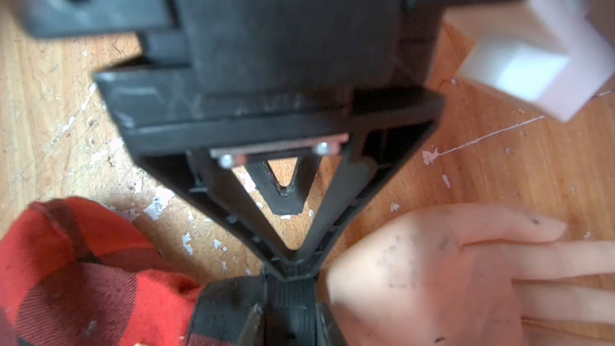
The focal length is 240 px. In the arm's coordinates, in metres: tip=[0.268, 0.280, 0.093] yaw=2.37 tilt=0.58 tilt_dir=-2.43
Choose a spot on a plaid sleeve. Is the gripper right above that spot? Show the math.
Plaid sleeve: pixel (74, 307)
Spot straight below the gripper: (292, 319)
Gap right in the image ≈ -0.103 m
Gap up in the image ≈ -0.005 m (measured in the arm's xy plane; from this camera angle, the point appears above the landing spot)
Image right, in the arm's axes = (cos(yaw), sin(yaw)) = (cos(2.37), sin(2.37)) = (-0.717, 0.697)
Image up, in the arm's axes = (-sin(yaw), cos(yaw)) = (-0.697, -0.717)
Move = gap right × image right + gap up × image up = -0.103 × (-0.717, 0.697) + (-0.005) × (-0.697, -0.717) = (0.077, -0.068) m
Target = tip + move = (0.268, 0.280) + (0.077, -0.068) = (0.345, 0.212) m
Length of the move = √(0.077² + (-0.068)²) = 0.103 m
Lined up (within 0.02 m)? 0.103 ≥ 0.02, so no
